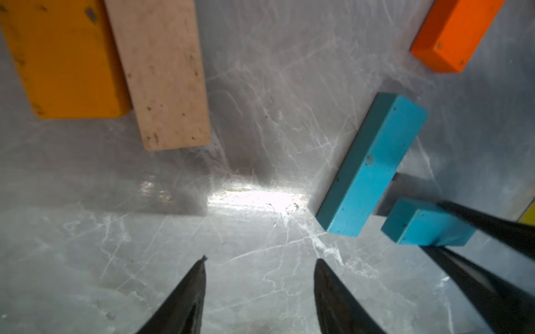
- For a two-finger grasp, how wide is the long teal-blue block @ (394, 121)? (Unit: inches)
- Maybe 1.3 inches.
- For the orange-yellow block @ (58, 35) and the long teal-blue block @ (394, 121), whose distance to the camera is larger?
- The long teal-blue block.
